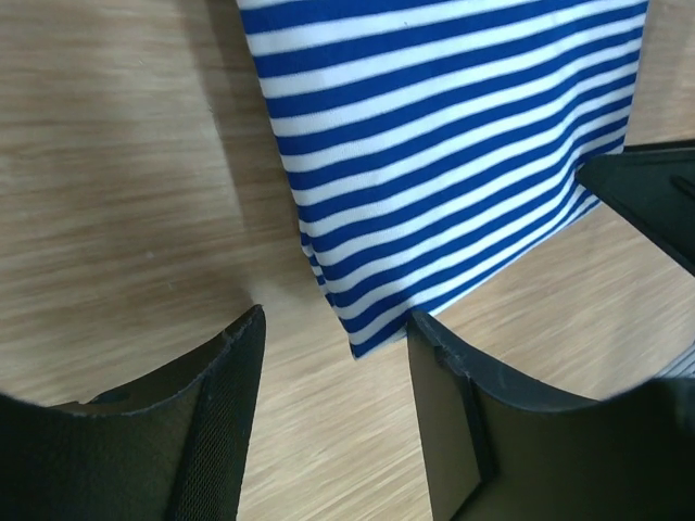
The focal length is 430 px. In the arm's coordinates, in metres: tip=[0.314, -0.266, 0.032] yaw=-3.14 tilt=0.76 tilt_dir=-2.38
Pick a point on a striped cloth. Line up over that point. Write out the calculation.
Striped cloth: at (438, 124)
Where the gripper would land: (338, 315)
Gap right in the picture ≈ 0.035 m
Gap up in the picture ≈ 0.063 m
Picture right, in the arm's axes = (cos(yaw), sin(yaw)) = (cos(-3.14), sin(-3.14)) = (-1.000, -0.002)
Picture up, in the arm's axes = (-sin(yaw), cos(yaw)) = (0.002, -1.000)
Move = gap right * picture right + gap up * picture up = 0.035 * (-1.000, -0.002) + 0.063 * (0.002, -1.000) = (-0.035, -0.063) m
Target = tip + move = (0.314, -0.266) + (-0.035, -0.063) = (0.279, -0.329) m
Length of the move = sqrt((-0.035)^2 + (-0.063)^2) = 0.072 m
Lined up already (within 0.02 m)? 0.072 >= 0.02, so no
